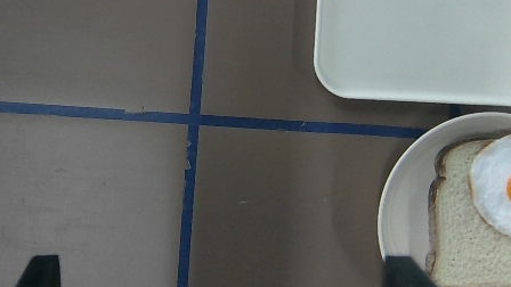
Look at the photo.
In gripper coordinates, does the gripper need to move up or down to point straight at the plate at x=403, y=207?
down

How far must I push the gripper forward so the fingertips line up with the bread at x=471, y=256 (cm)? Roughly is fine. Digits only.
30

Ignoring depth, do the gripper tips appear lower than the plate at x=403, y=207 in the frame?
yes

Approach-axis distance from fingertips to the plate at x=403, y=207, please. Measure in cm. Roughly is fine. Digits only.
32

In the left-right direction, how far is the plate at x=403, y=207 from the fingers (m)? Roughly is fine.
right 0.20

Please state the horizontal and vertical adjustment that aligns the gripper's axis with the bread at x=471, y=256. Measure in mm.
right 253 and down 135

